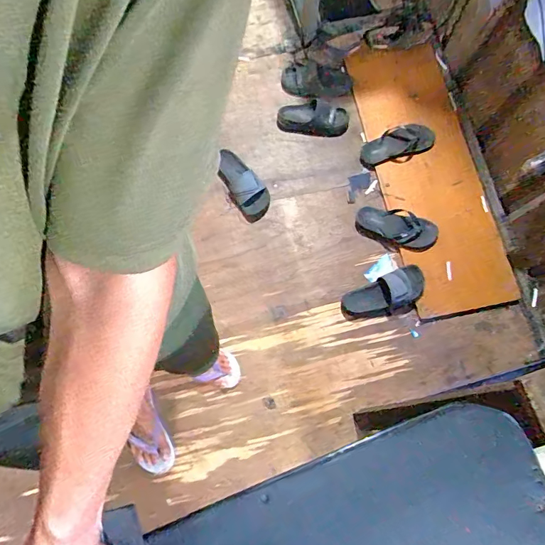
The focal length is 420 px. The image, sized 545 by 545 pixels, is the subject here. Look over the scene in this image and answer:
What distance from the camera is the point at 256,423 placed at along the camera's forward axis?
1304 mm

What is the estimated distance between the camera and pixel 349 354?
1.36 metres

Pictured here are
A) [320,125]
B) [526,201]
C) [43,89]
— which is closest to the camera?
[43,89]

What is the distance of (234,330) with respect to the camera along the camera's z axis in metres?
1.40

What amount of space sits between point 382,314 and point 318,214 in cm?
40.6

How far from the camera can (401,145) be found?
1543 mm

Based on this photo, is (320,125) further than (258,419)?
Yes

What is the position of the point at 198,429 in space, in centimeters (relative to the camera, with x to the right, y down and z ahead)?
(-22.4, 47.9, 132.9)

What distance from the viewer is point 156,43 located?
0.17 metres

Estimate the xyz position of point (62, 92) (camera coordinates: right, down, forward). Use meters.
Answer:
(-0.086, -0.074, 0.176)

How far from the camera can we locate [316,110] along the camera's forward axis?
1.66 metres

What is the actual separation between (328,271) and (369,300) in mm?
176

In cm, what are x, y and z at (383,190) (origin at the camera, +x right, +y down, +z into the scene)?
(40.8, -30.0, 152.9)

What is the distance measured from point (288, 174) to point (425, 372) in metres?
0.82

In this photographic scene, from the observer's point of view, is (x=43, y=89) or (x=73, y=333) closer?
(x=43, y=89)

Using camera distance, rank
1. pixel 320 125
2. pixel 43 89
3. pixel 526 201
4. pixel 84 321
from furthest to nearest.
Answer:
pixel 320 125 > pixel 526 201 > pixel 84 321 > pixel 43 89

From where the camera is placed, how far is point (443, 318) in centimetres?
149.6

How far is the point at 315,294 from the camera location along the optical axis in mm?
1382

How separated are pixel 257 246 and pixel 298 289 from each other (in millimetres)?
215

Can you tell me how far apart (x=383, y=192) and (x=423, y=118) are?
1.082 ft

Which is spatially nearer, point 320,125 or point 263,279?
point 263,279

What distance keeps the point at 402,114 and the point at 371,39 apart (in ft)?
1.35

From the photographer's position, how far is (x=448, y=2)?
159.0cm
